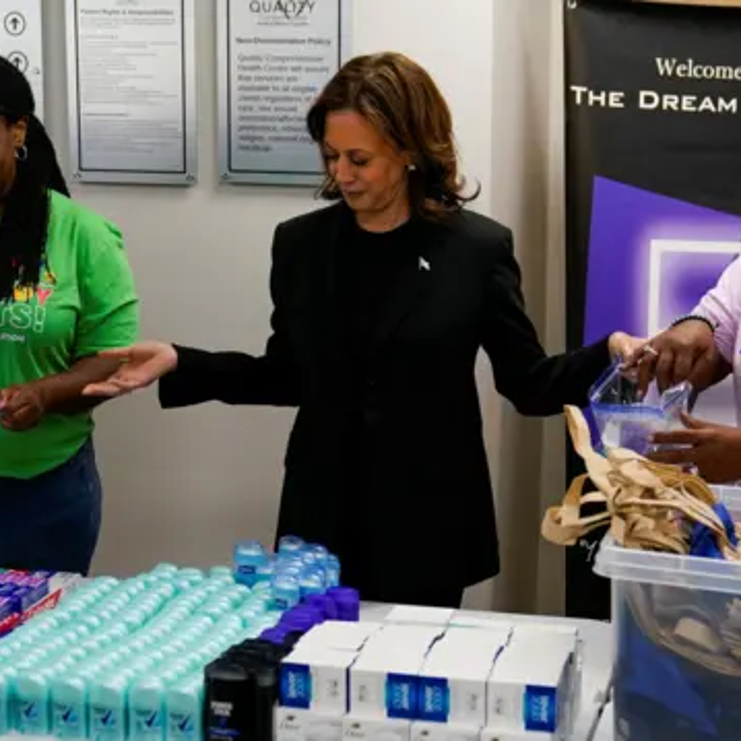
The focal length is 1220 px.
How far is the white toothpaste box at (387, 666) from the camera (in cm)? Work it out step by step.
Edges: (397, 637), (397, 719)
Actual span ≈ 9.9 cm
Span in pixels = 719 − 637 = 82 px
Depth = focal length × actual span ÷ span in pixels = 1220 × 9.9 ÷ 82 = 147.3 cm
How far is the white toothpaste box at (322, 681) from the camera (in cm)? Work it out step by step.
Edges: (279, 681), (347, 681)
Actual span ≈ 8.3 cm
Span in pixels = 347 − 279 = 68 px
Depth = focal length × actual span ÷ span in pixels = 1220 × 8.3 ÷ 68 = 148.9 cm
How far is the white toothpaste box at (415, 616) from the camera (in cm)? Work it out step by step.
Edges: (387, 613), (451, 619)
Actual span ≈ 9.6 cm
Span in pixels = √((451 − 387)² + (619 − 613)²) = 64 px
Depth = focal length × actual span ÷ span in pixels = 1220 × 9.6 ÷ 64 = 183.0 cm
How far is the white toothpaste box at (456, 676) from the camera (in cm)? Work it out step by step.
Edges: (476, 626), (448, 732)
Actual span ≈ 13.1 cm
Span in pixels = √((476 − 448)² + (732 − 626)²) = 110 px
Depth = focal length × actual span ÷ span in pixels = 1220 × 13.1 ÷ 110 = 145.3 cm
